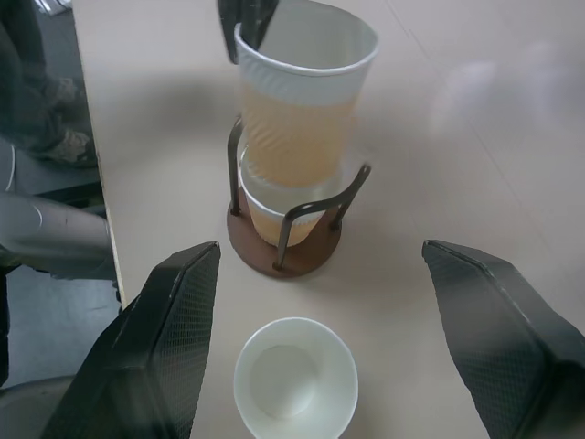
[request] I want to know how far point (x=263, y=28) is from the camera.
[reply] about 6.9 inches
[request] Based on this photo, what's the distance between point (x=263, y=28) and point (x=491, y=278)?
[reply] about 6.2 inches
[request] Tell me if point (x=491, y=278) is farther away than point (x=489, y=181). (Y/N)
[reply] N
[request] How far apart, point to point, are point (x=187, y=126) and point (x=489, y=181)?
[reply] about 12.9 inches
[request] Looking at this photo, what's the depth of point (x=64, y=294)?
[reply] about 37.5 inches
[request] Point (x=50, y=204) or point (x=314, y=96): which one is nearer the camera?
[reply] point (x=314, y=96)
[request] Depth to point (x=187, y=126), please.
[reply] about 14.7 inches
